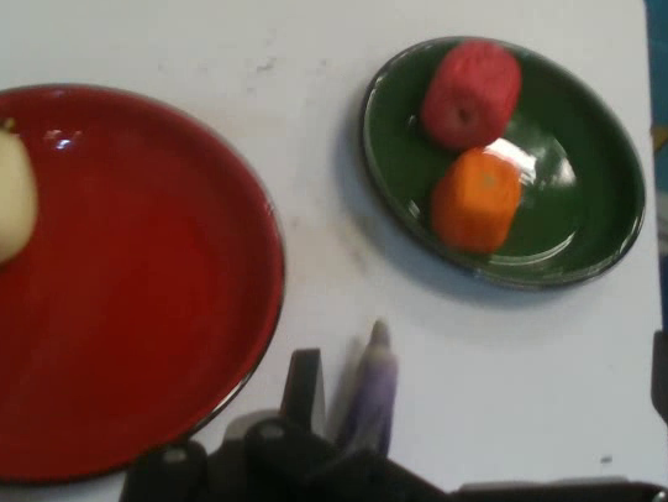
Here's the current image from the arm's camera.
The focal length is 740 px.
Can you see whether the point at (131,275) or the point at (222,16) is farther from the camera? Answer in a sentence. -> Comparing how far the point at (131,275) and the point at (222,16) are from the camera, the farther is the point at (222,16).
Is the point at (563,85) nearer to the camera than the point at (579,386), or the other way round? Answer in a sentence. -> For the point at (579,386) versus the point at (563,85), closer to the camera is the point at (579,386).
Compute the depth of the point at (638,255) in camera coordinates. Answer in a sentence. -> The point at (638,255) appears at a camera distance of 57 centimeters.
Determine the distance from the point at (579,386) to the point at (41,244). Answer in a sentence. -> The point at (579,386) and the point at (41,244) are 35 centimeters apart.
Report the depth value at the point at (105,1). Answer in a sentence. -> The distance between the camera and the point at (105,1) comes out to 56 centimeters.
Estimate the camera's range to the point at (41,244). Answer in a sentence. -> In camera coordinates, the point at (41,244) has a depth of 45 centimeters.
